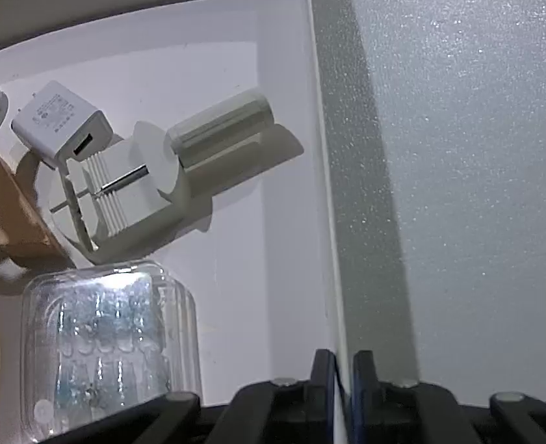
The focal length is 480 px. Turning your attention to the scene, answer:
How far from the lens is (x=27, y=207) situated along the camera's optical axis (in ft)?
0.707

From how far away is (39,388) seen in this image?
0.187 metres

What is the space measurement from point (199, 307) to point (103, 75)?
16.0 cm

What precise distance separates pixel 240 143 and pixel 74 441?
18.0cm

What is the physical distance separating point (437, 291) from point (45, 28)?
0.310 metres

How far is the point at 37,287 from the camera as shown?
209 mm

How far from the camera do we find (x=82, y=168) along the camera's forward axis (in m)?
0.213

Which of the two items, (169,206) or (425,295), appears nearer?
(425,295)

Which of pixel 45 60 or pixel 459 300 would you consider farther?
pixel 45 60

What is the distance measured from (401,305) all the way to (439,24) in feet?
0.575

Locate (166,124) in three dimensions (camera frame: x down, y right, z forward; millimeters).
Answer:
(-50, -56, 243)

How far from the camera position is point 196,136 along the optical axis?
0.211 meters

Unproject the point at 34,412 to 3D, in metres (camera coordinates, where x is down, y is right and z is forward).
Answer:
(0.080, -0.108, 0.182)

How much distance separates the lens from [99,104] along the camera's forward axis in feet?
0.848

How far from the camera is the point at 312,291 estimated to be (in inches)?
7.63

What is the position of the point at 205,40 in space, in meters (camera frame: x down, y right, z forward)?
(-0.106, -0.042, 0.270)

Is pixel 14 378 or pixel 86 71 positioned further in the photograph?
pixel 86 71

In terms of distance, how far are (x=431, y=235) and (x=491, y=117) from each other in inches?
3.02

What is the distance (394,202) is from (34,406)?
0.606 ft

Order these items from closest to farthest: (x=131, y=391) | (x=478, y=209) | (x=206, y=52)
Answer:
(x=131, y=391) → (x=478, y=209) → (x=206, y=52)

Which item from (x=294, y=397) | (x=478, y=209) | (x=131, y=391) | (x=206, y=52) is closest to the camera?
(x=294, y=397)

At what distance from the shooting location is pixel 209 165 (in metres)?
0.228

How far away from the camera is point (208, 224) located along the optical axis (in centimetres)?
21.3
